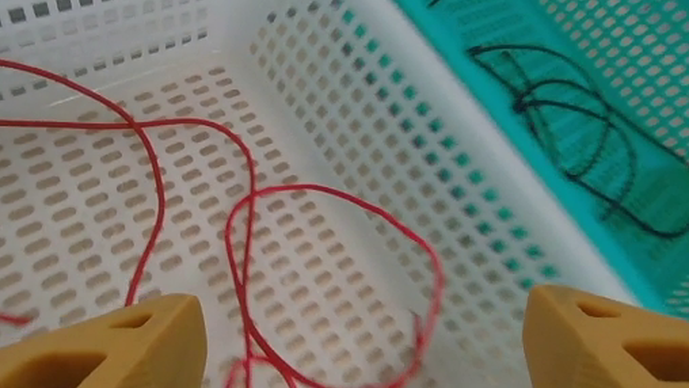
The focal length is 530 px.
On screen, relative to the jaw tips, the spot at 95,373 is lower.
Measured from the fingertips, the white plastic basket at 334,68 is 21 centimetres away.
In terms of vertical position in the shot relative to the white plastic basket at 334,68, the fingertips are further down.
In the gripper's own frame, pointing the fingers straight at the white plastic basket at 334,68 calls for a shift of 1 centimetre left and 3 centimetres down.
